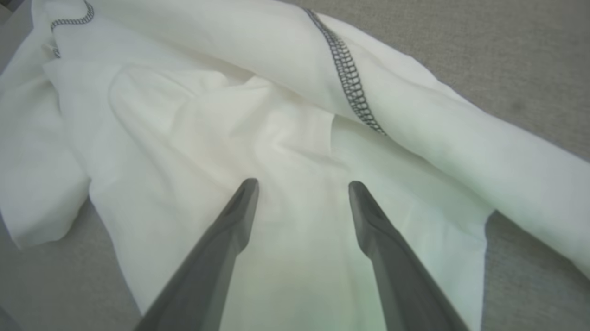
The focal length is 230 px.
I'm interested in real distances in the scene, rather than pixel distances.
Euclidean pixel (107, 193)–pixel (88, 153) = 32 mm.
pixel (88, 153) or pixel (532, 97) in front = Pixel (532, 97).
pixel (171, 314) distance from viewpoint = 54 mm.
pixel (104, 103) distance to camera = 155 mm.
